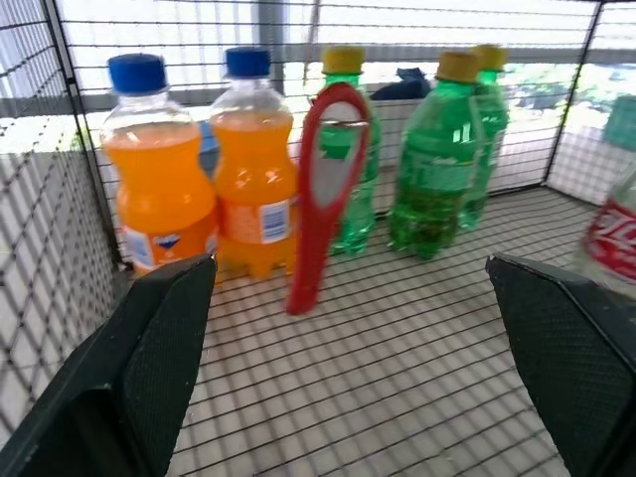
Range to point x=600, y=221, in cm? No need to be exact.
21 cm
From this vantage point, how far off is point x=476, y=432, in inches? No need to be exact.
8 in
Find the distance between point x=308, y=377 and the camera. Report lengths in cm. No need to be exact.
23 cm
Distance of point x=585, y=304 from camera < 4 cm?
No
